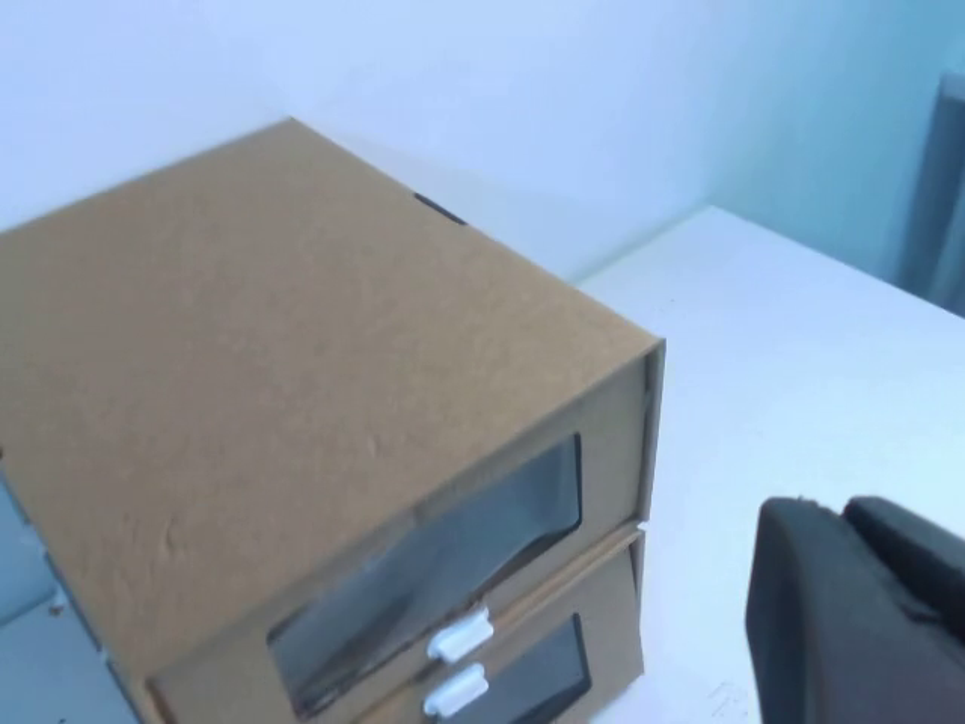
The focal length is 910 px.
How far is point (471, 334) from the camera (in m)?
0.448
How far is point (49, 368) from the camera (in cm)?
45.6
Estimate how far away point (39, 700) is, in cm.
68.6
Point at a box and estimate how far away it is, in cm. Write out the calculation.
Pixel: (287, 388)
Endpoints: (47, 547), (544, 275)
Size in the image = √((544 - 47)² + (547 - 275)²) = 567 px
True size ≈ 26.1 cm
Distance from the camera = focal length · true size / size in the image = 910 · 26.1 / 567 = 41.9 cm
